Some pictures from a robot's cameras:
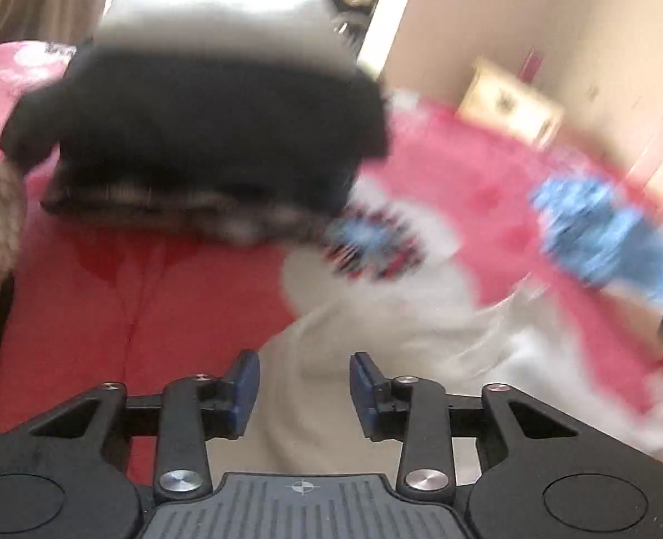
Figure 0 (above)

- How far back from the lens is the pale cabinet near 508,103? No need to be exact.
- 53 in
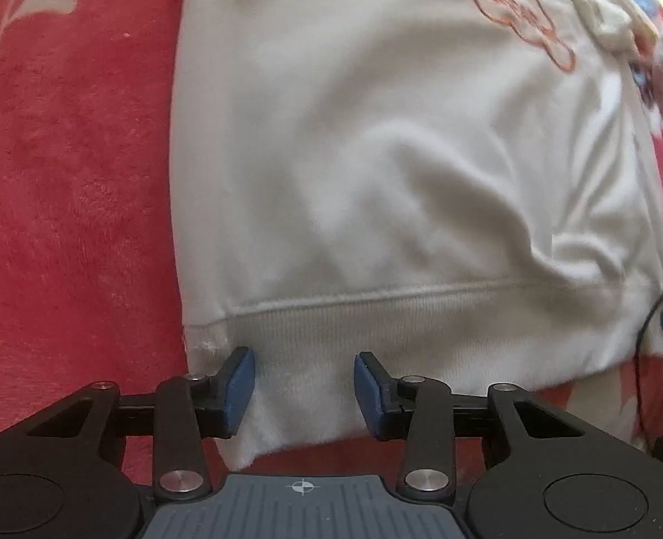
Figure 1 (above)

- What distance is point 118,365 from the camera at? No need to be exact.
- 5 in
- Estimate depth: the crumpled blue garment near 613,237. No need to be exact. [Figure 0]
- 21 in
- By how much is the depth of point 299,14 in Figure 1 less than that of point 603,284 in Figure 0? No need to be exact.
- 11 in
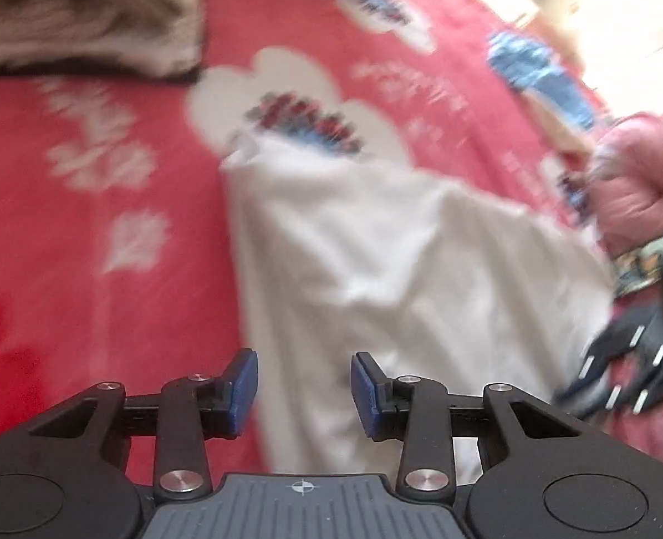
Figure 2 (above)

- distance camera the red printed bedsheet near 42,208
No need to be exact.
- 8 in
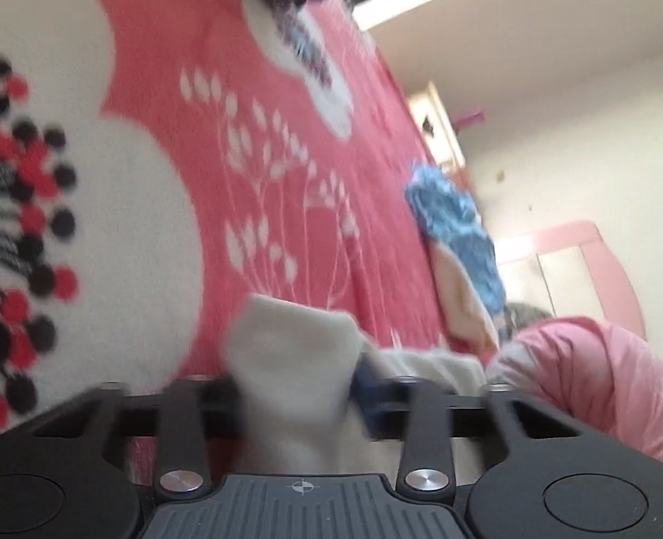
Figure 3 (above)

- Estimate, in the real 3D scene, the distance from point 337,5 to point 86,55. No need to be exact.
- 28 in
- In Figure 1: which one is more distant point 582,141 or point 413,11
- point 582,141
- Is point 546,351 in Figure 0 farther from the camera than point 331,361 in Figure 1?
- yes
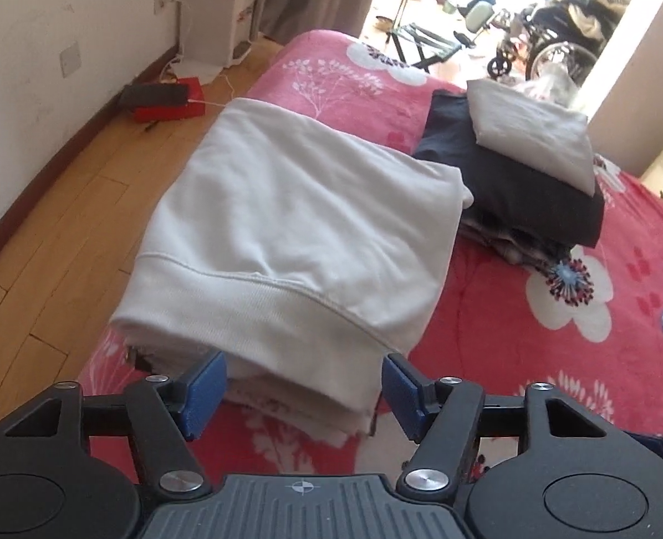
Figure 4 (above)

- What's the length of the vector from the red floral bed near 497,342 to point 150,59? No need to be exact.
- 60 in
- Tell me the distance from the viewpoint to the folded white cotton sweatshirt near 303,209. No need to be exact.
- 14 in
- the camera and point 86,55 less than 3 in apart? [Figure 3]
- no
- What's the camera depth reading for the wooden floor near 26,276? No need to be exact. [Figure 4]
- 34 in
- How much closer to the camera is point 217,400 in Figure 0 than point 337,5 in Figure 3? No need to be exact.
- 23 in
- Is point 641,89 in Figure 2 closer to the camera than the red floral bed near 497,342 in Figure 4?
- no
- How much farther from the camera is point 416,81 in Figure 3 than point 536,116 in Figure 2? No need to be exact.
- 46 in
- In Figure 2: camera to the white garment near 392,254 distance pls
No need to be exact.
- 13 in
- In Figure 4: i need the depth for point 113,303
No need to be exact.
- 36 in
